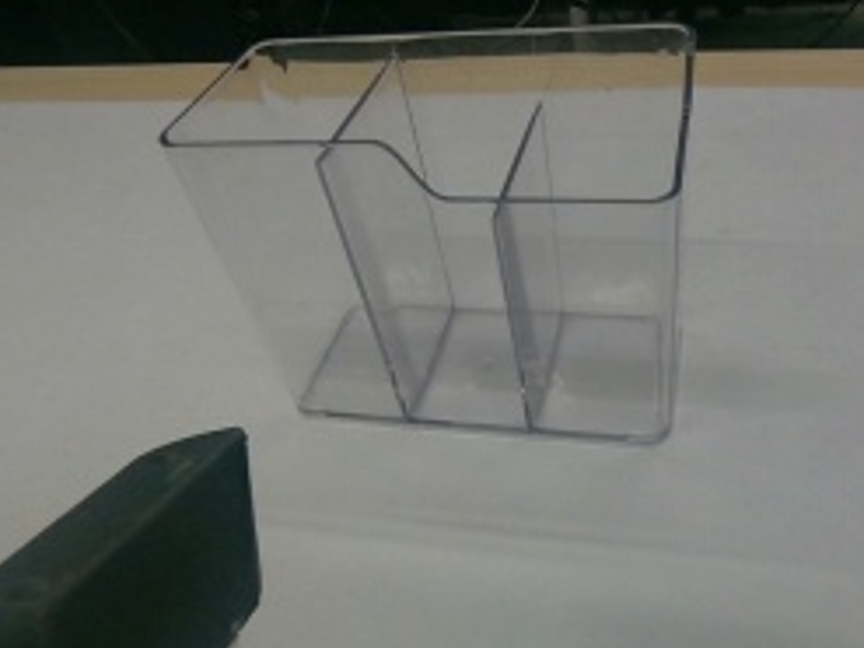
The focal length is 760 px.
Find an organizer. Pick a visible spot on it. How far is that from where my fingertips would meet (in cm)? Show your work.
Where the fingertips would meet: pixel (583, 456), depth ≈ 11.2 cm
Organizer: pixel (477, 173), depth ≈ 24.2 cm
Forward = object depth - fingertip depth = 24.2 - 11.2 = 13.0 cm
Right of the fingertips ≈ -2.3 cm
Down from the fingertips ≈ -8.2 cm
Distance = sqrt(forward^2 + right^2 + down^2) = sqrt(13.0^2 + (-2.3)^2 + (-8.2)^2) = 15.5 cm
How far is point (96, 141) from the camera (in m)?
0.422
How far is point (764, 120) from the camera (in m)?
0.348
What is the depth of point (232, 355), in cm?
28.4
